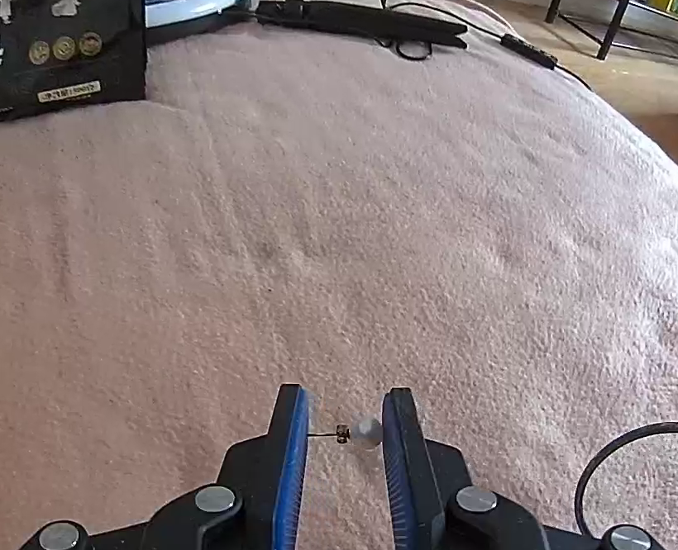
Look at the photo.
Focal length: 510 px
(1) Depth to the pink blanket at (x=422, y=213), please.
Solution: 292 mm
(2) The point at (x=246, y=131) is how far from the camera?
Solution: 324 mm
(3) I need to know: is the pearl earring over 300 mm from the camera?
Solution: no
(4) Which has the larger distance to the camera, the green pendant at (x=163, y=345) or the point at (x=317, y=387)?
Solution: I don't see any green pendant in this image.
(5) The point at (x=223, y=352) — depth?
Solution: 211 mm
